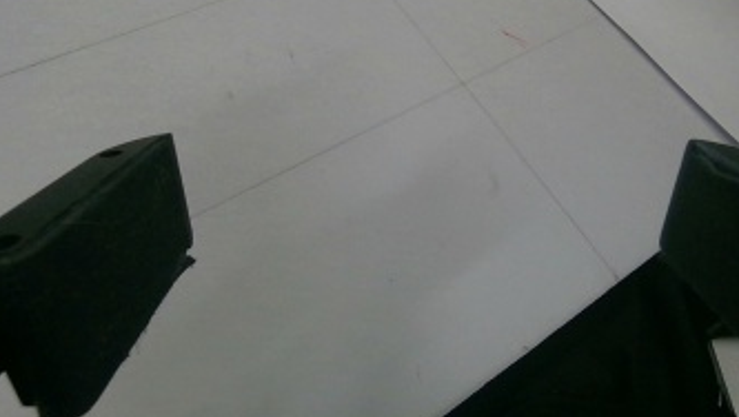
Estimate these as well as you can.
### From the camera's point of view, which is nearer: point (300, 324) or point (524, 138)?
Point (300, 324).

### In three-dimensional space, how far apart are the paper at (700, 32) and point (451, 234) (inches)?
About 7.4 in.

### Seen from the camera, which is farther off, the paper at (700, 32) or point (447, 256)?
The paper at (700, 32).

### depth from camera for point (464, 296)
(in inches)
About 7.1 in.

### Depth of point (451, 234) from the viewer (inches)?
About 7.5 in.

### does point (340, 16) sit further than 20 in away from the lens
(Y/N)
N.

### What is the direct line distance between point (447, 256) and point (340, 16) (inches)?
About 4.9 in.

